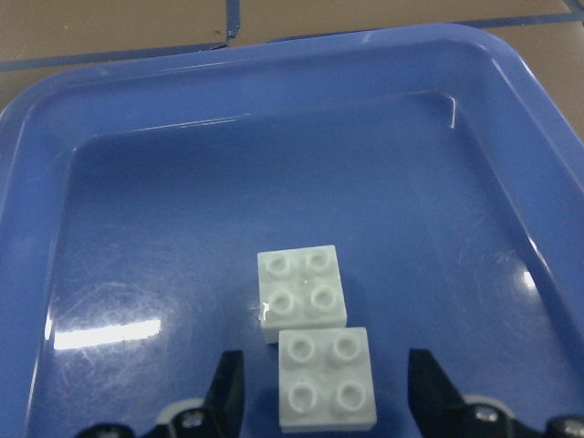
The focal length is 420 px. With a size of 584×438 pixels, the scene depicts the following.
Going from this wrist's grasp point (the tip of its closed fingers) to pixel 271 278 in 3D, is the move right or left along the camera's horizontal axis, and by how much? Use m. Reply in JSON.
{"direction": "left", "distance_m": 0.021}

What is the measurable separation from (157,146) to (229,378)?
14.7 centimetres

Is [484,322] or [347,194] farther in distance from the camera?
[347,194]

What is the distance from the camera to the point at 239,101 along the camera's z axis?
0.239m

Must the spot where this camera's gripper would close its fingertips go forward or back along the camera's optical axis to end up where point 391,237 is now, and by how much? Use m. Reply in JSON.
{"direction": "forward", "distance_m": 0.037}

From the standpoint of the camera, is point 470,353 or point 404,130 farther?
point 404,130

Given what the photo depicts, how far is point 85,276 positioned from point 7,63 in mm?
190

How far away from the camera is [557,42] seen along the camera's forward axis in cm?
27.6

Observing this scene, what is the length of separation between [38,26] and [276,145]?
0.715 ft

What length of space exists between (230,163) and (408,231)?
0.323 feet

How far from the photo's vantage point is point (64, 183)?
0.221m

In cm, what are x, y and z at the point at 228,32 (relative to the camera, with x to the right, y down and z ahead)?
(-4.8, -12.9, 29.5)

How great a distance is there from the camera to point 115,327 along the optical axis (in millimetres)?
178

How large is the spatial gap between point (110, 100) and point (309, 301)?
15.8 centimetres

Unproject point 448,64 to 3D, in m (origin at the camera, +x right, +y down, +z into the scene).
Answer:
(0.085, -0.086, 0.239)

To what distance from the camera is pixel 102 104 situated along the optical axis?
22.9cm

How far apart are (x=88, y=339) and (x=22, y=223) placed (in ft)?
0.209

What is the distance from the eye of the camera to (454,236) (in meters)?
0.196

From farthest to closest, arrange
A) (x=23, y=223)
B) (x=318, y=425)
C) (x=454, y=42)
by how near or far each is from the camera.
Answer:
(x=454, y=42), (x=23, y=223), (x=318, y=425)

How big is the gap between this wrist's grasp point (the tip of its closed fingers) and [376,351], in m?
0.024

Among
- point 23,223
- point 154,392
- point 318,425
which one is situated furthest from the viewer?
point 23,223

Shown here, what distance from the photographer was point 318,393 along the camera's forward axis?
0.471 ft

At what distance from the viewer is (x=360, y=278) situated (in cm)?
18.6

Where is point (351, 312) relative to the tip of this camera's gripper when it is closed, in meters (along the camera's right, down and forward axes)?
(0.012, -0.019, 0.019)

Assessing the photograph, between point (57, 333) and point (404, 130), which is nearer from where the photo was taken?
point (57, 333)

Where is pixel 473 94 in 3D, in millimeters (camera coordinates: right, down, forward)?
(97, -67, 232)

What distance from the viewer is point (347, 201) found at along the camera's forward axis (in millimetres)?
209
